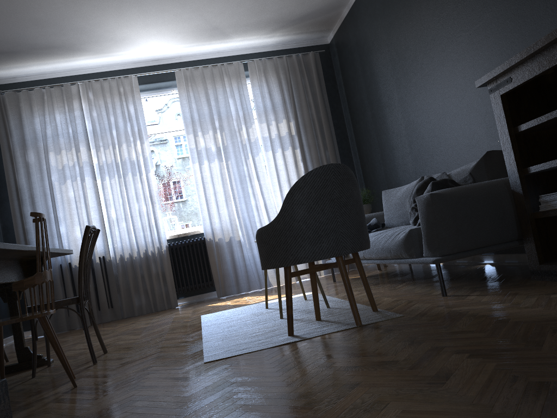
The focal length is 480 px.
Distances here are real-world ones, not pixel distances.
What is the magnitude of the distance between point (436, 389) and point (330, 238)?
114cm

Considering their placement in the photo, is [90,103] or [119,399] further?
[90,103]

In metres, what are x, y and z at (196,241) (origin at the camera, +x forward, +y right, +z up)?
(5.72, -0.98, -0.30)

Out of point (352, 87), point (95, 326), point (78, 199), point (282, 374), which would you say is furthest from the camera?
point (352, 87)

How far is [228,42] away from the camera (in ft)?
19.2

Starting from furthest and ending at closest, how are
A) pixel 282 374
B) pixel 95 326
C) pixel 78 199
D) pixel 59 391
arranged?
1. pixel 78 199
2. pixel 95 326
3. pixel 59 391
4. pixel 282 374

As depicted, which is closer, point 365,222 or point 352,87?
point 365,222

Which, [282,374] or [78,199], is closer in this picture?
[282,374]

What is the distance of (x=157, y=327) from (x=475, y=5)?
135 inches

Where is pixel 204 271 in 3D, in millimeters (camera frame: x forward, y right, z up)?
(5816, -895, -665)

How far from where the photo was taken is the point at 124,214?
5551 mm

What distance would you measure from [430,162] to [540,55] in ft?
6.79

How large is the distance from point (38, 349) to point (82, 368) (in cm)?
168

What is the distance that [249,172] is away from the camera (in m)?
5.77

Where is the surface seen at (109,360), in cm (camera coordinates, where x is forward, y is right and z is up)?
(283, -99, -84)

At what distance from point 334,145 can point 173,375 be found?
14.5 feet

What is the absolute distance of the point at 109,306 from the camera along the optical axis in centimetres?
546

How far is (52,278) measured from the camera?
2365 mm

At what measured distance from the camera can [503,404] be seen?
112 cm

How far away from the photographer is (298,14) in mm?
5503

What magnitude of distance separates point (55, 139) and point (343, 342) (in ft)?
15.2

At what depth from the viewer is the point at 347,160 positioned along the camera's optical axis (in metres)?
6.25

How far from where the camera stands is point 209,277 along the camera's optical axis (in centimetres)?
567
